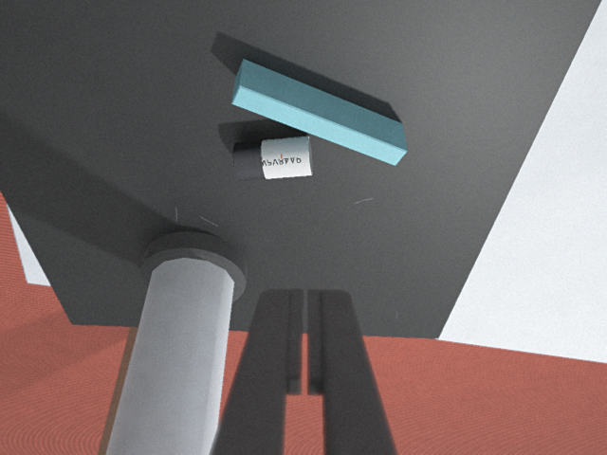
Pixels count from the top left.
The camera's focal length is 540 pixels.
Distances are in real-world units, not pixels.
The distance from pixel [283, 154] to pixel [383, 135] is 6.5 centimeters.
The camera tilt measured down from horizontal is 41 deg.
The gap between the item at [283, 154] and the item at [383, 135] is 1.7 centimeters.
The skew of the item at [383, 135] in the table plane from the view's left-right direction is 25 deg.
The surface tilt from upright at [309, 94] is 0 deg.
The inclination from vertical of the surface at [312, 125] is 90 deg.
